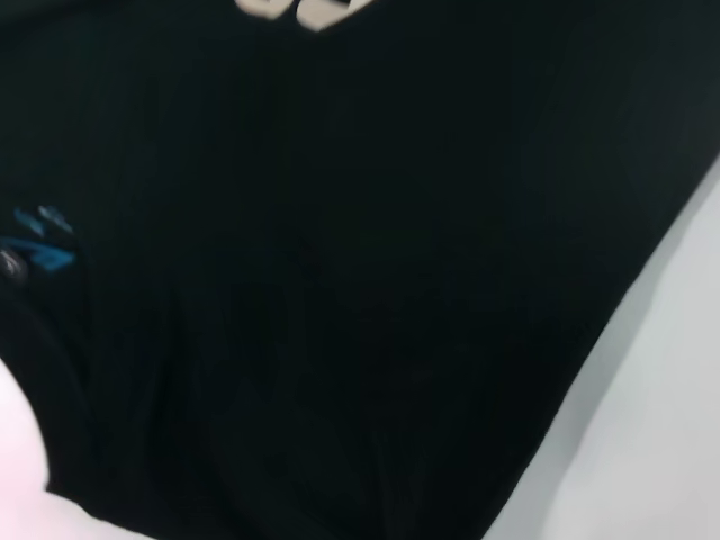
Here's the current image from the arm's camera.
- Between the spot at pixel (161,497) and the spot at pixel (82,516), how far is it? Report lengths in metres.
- They're about 0.034 m apart.
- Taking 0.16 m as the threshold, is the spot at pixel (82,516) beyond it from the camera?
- Yes.
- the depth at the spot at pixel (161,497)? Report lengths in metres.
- Depth: 0.260 m.
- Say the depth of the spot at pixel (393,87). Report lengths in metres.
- Estimated at 0.276 m.
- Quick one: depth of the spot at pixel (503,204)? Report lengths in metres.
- The camera is 0.255 m from the spot at pixel (503,204).
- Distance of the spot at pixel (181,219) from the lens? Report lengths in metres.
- The spot at pixel (181,219) sits about 0.283 m away.
